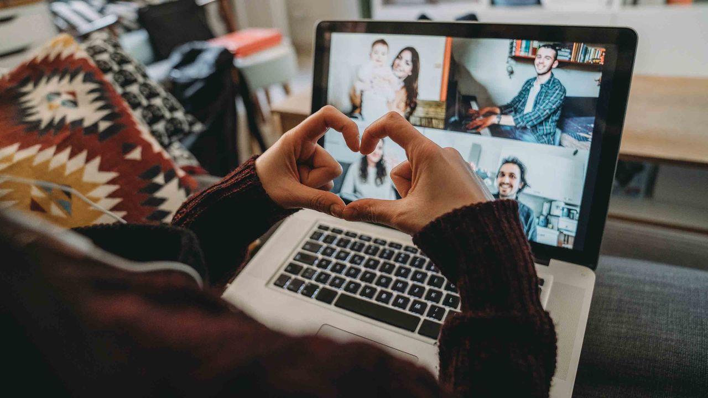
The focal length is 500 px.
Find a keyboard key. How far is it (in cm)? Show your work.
Pixel: (378, 312)
Edges: (337, 299), (417, 324)
Span in the image = sqrt((417 - 337)^2 + (324 - 299)^2) = 84 px
Real span ≈ 8.4 cm
Distance = focal length * real span / span in the image = 500 * 8.4 / 84 = 50.0 cm
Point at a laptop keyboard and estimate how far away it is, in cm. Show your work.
Pixel: (370, 279)
Edges: (292, 257), (542, 283)
Span in the image = sqrt((542 - 292)^2 + (283 - 257)^2) = 251 px
Real span ≈ 27.0 cm
Distance = focal length * real span / span in the image = 500 * 27.0 / 251 = 53.8 cm
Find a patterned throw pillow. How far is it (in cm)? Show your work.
Pixel: (146, 98)
Edges: (91, 35), (204, 172)
Span in the image = sqrt((204 - 91)^2 + (172 - 35)^2) = 178 px
Real span ≈ 31.5 cm
Distance = focal length * real span / span in the image = 500 * 31.5 / 178 = 88.5 cm
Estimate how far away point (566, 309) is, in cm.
49.7
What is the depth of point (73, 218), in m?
0.517
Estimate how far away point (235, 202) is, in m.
0.484
